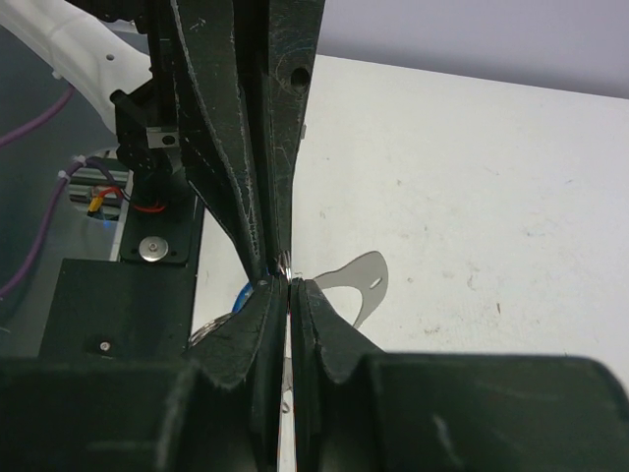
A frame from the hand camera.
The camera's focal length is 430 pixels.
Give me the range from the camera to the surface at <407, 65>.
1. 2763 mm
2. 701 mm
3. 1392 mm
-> 2.
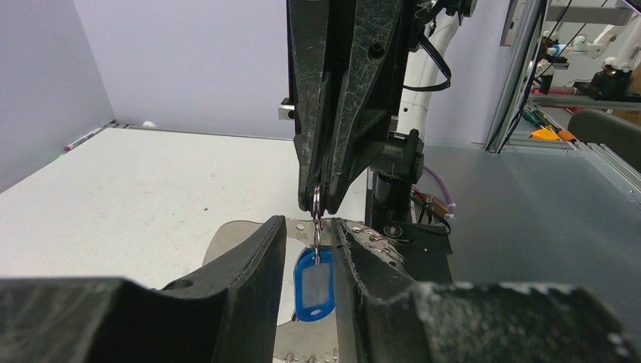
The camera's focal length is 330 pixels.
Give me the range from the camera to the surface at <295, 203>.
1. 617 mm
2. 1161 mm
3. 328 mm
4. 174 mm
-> 1.
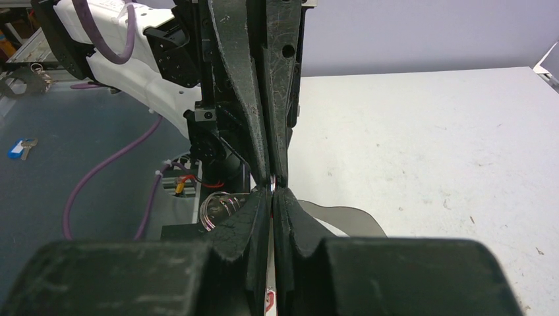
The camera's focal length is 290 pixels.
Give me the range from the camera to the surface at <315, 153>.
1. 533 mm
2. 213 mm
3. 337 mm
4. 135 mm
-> 1.
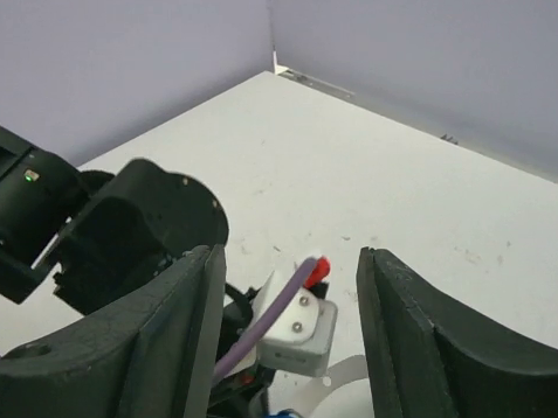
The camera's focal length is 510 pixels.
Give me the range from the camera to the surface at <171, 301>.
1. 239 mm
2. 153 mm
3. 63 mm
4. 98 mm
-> 4.
